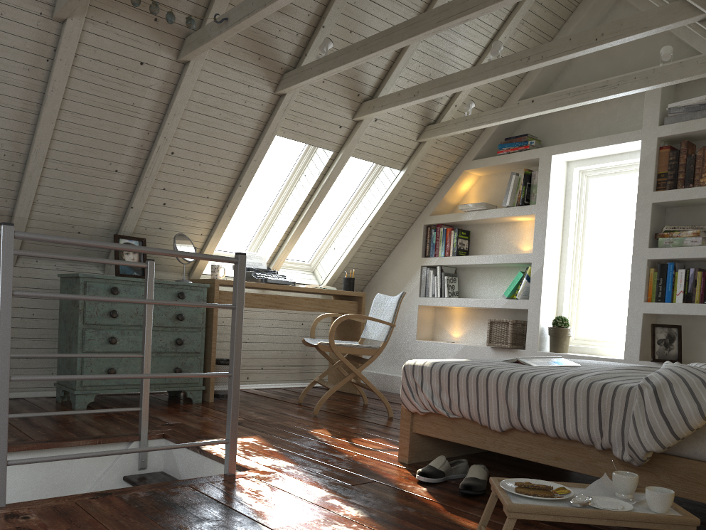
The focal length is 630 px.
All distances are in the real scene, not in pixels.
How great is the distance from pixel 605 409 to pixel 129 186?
9.77 feet

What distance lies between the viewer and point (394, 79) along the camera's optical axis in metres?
4.04

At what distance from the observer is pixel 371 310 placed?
433cm

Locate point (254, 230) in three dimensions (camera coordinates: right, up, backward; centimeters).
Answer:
(-76, 26, -488)

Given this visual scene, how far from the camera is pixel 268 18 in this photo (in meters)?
3.45

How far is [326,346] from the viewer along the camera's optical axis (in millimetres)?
3742

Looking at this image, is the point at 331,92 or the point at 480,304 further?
the point at 480,304

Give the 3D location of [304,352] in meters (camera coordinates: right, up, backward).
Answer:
(-0.41, -0.73, -5.19)

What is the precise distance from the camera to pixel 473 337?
4900 mm

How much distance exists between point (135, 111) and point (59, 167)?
526 millimetres

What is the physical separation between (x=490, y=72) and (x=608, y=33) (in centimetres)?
63

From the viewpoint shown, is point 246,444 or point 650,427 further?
point 246,444

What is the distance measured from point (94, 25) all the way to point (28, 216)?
1.19 m

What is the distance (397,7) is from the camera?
3.74 m

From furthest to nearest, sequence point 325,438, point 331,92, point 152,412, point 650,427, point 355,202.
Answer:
point 355,202, point 331,92, point 152,412, point 325,438, point 650,427

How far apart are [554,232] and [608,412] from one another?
263 cm

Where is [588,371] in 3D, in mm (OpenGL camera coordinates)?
(847, -382, -2217)

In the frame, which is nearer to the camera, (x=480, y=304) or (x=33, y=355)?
(x=33, y=355)

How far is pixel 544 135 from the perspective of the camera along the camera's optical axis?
463 centimetres

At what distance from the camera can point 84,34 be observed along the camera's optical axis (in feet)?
10.2

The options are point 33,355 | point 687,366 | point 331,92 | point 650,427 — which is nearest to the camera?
point 650,427

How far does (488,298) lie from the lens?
4.83 metres

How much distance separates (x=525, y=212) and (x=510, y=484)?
121 inches
